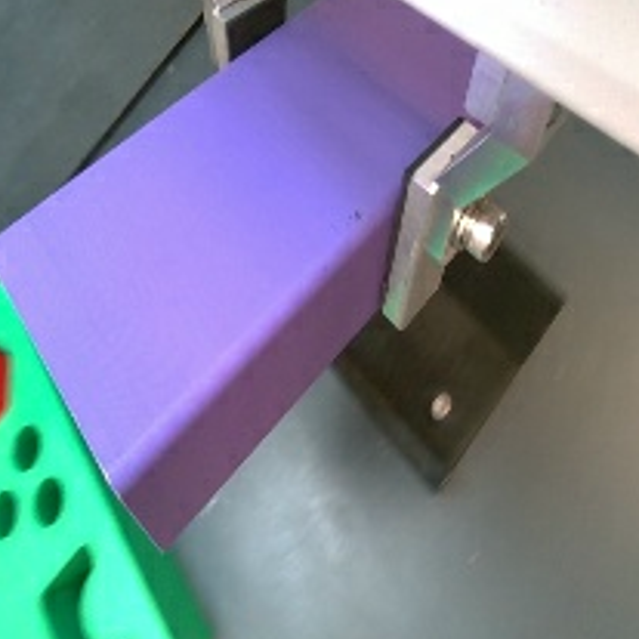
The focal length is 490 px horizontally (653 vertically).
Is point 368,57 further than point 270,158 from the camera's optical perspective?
Yes

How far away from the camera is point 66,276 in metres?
0.11

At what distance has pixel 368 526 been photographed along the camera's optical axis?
0.969 ft

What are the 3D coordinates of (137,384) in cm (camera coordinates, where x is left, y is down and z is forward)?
(3.8, 1.0, 10.0)

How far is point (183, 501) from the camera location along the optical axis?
115mm

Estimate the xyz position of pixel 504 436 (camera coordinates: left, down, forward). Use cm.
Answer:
(-11.0, 5.2, 29.3)

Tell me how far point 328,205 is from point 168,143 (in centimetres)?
4.7

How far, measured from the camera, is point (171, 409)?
0.10 meters

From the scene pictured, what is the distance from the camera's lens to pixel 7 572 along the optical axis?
275mm

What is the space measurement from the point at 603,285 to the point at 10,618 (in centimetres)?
38.1

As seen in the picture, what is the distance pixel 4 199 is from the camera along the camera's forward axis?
0.37m

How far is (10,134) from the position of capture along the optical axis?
360 mm

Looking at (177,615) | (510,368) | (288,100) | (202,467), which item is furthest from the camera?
(510,368)

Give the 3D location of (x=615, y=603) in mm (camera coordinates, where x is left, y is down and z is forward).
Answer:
(-157, 113, 265)

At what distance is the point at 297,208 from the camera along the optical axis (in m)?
0.12

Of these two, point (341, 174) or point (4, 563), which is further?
point (4, 563)

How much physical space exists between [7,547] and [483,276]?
0.31m

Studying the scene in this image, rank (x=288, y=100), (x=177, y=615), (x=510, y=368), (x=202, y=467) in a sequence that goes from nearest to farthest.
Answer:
(x=202, y=467) < (x=288, y=100) < (x=177, y=615) < (x=510, y=368)

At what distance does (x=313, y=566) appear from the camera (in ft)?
0.97

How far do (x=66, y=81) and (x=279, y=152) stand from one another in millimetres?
322

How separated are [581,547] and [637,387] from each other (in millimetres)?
77

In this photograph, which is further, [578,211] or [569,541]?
[578,211]

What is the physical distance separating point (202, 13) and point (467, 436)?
0.33 meters
